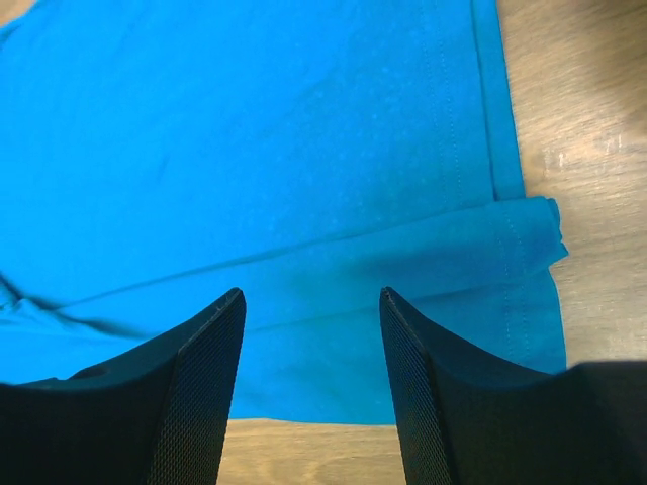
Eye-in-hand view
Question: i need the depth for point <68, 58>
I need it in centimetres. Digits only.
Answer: 26.9

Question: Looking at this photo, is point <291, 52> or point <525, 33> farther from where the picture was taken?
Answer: point <291, 52>

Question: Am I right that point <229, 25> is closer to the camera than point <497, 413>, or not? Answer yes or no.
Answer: no

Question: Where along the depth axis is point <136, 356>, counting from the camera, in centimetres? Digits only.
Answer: 8.6

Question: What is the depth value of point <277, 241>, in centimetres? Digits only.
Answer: 21.8

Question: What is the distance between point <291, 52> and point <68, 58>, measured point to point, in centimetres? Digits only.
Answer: 17.7

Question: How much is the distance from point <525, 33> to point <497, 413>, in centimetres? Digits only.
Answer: 16.3

